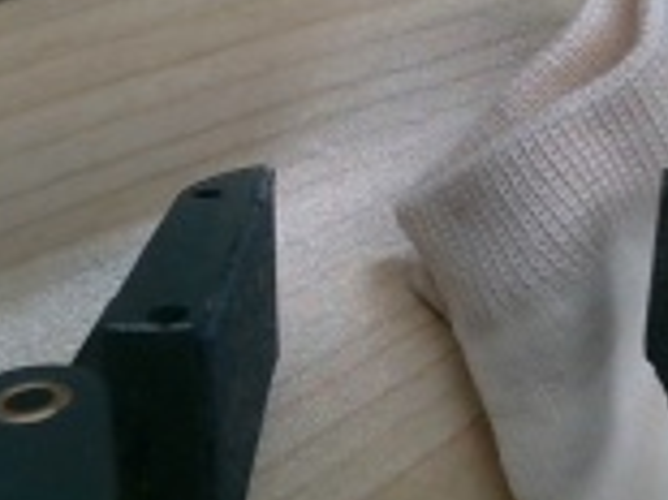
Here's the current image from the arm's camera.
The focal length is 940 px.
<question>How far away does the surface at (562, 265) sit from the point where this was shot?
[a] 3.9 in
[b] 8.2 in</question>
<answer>a</answer>
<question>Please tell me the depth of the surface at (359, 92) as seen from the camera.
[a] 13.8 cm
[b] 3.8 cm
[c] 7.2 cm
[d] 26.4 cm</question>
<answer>a</answer>
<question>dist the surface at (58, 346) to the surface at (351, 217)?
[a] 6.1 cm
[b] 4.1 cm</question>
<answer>b</answer>
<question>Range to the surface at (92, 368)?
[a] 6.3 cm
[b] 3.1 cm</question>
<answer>a</answer>
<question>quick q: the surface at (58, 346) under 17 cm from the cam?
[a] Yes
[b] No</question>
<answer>a</answer>
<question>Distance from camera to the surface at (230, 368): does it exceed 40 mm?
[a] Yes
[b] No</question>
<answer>a</answer>
